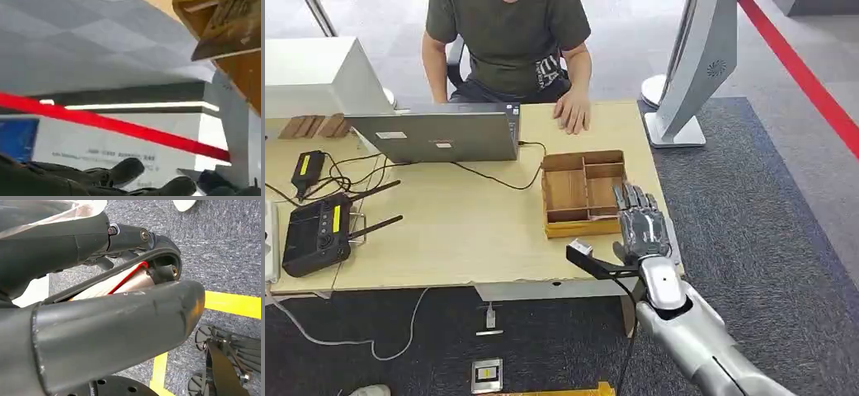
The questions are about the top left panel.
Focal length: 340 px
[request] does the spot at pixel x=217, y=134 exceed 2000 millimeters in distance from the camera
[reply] Yes.
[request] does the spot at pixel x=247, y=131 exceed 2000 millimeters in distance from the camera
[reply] No.
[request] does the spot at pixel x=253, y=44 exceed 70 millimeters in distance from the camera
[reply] Yes.
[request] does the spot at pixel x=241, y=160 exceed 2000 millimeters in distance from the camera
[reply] No.
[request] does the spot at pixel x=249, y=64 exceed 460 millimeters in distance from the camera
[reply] No.
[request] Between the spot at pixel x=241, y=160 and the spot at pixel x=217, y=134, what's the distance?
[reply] 1802 millimeters.
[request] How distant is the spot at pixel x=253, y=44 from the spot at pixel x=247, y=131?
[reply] 1147 millimeters.
